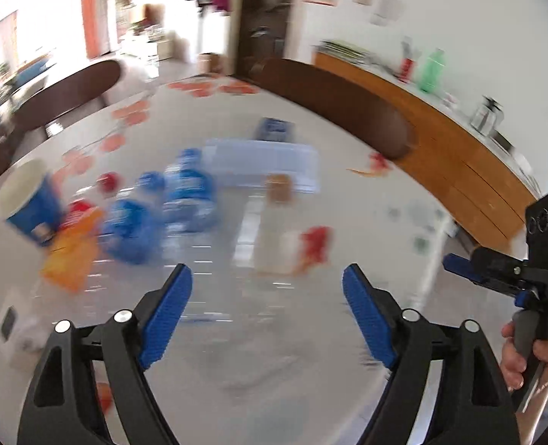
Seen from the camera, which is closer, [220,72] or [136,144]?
[136,144]

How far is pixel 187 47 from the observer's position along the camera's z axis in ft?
8.621

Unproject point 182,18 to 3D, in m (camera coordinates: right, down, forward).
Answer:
(-1.328, -2.989, 2.302)

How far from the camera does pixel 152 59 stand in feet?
9.363

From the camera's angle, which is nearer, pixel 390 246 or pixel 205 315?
pixel 205 315

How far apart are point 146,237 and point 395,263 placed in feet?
1.010

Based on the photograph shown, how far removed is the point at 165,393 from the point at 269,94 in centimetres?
62.5

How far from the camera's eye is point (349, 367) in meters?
0.201

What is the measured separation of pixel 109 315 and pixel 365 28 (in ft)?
6.440

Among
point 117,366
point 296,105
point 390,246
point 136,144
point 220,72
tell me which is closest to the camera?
point 117,366

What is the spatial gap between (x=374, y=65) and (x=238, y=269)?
1.645m

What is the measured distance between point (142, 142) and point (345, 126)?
424 millimetres

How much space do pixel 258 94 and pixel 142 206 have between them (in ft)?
1.464

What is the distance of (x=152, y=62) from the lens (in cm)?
285.8

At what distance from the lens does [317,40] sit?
1.485 metres

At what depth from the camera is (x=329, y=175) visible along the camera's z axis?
37.2 centimetres

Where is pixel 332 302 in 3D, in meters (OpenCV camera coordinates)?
(0.065, 0.089, 0.245)

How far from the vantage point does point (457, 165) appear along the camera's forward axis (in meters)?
1.053

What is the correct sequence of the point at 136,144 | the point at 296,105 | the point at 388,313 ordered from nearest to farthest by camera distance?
1. the point at 388,313
2. the point at 136,144
3. the point at 296,105

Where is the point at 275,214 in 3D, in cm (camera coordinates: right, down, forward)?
(0.2, -1.1, 30.7)

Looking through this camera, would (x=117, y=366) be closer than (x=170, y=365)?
Yes

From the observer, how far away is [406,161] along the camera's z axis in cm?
131.4

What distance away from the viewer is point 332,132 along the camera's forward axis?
46.2cm
